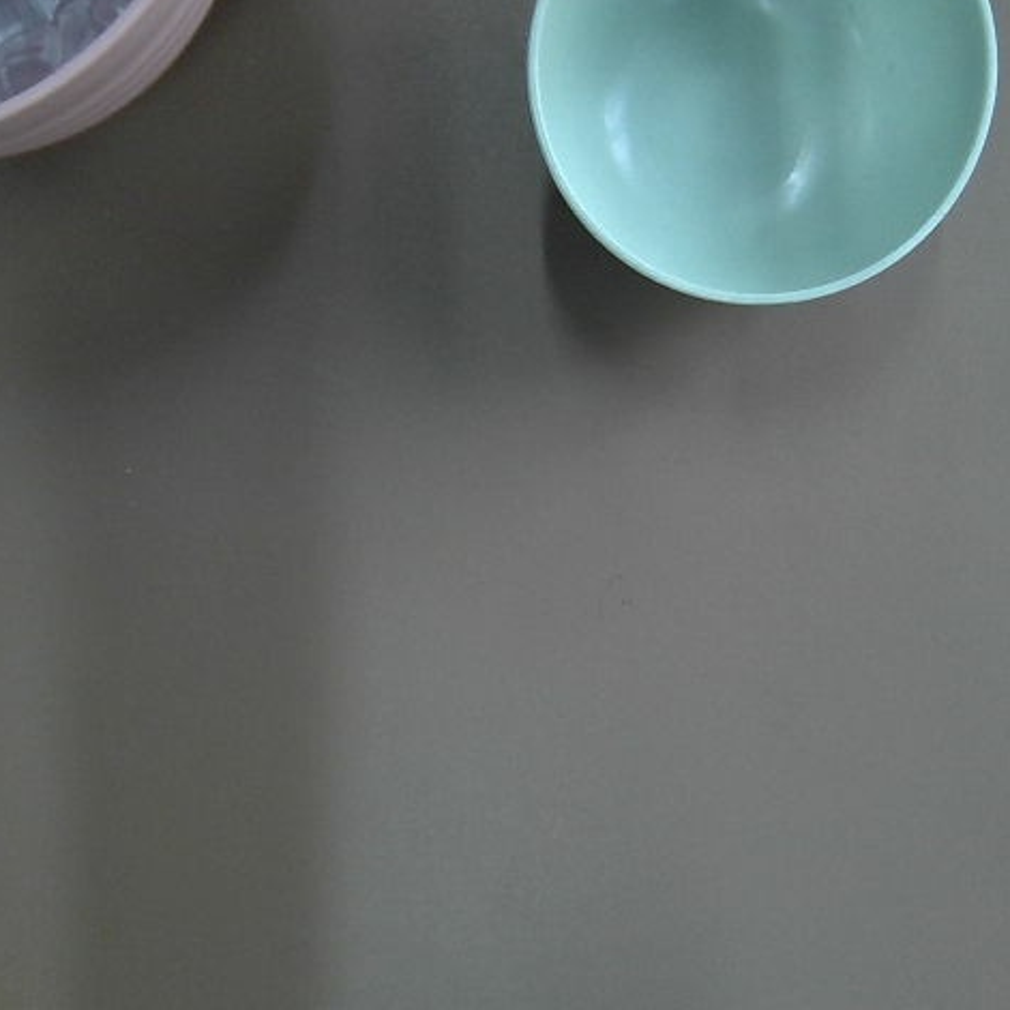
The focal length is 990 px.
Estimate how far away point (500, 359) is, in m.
0.35
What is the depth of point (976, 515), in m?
0.35
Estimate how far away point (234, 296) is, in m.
0.34
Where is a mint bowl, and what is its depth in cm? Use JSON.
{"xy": [762, 121], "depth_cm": 33.8}
